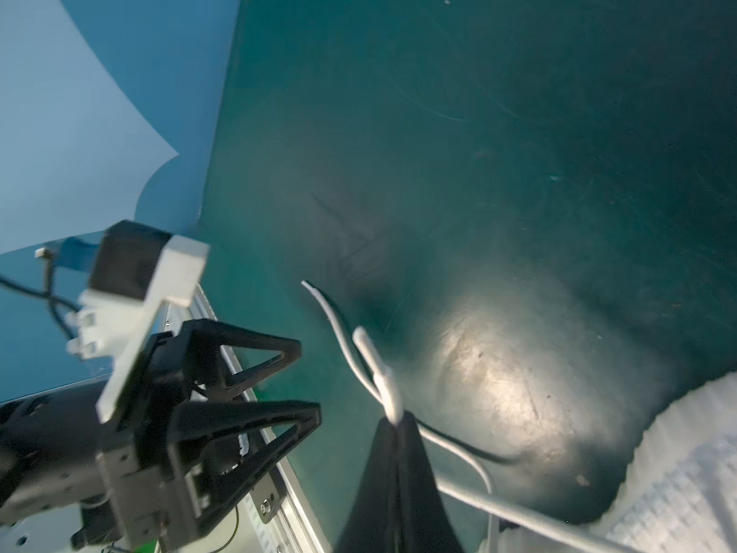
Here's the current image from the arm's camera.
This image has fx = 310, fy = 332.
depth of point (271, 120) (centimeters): 32.2
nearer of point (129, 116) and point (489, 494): point (489, 494)
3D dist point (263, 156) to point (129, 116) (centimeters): 21.1
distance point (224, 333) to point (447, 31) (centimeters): 24.4
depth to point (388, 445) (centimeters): 7.9
